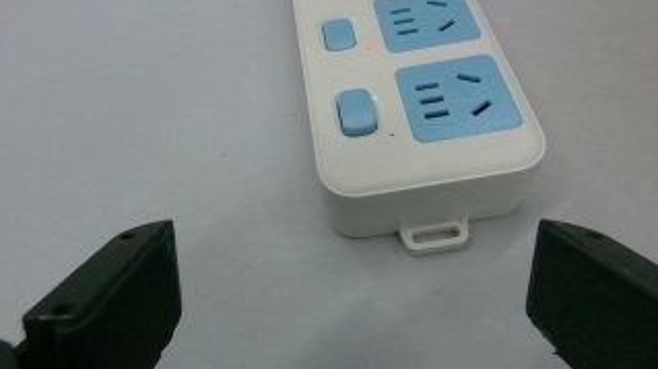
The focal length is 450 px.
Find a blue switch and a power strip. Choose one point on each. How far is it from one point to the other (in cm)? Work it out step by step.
Blue switch: pixel (357, 114), depth ≈ 14.6 cm
Power strip: pixel (428, 130), depth ≈ 14.2 cm
Difference across the image ≈ 2.3 cm
Depth difference = 14.6 − 14.2 = 0.4 cm
Straight-line distance = √(difference across the image² + depth difference²) = √(2.3² + 0.4²) = 2.3 cm
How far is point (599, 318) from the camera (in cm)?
7.7
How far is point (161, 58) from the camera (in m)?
0.222
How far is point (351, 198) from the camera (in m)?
0.136
